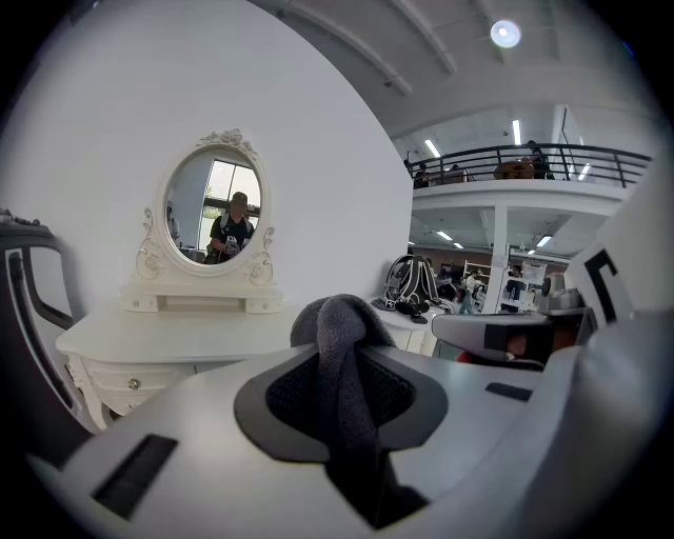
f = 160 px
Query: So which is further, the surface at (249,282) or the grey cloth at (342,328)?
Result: surface at (249,282)
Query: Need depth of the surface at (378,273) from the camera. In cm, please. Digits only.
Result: 135.0
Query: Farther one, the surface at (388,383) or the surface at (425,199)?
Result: surface at (425,199)
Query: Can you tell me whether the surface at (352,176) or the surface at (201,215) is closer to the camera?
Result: surface at (201,215)
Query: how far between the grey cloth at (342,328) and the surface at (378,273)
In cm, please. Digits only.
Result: 131.0
